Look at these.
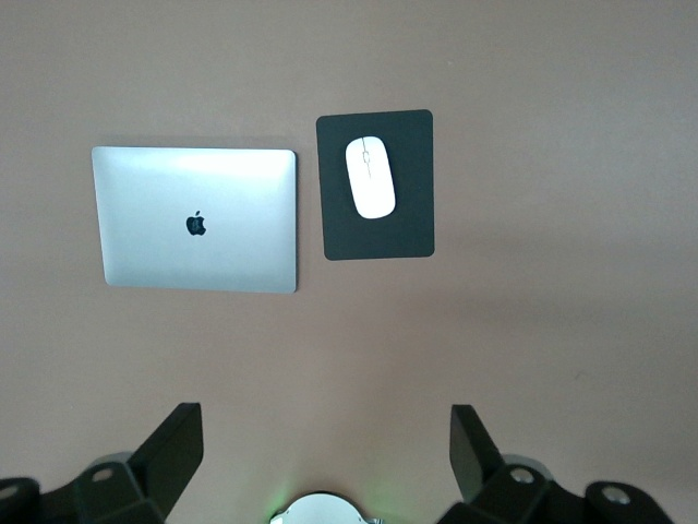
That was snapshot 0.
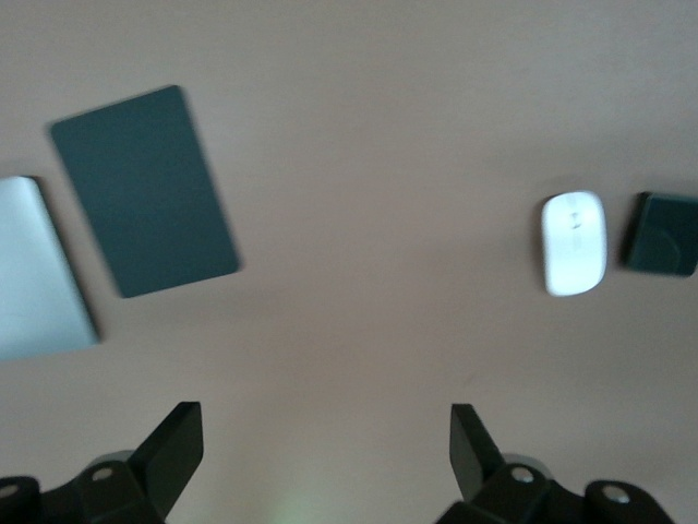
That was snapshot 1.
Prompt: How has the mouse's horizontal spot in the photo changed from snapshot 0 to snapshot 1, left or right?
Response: right

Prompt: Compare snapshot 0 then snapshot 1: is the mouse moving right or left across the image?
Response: right

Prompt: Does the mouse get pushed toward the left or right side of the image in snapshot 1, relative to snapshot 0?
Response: right

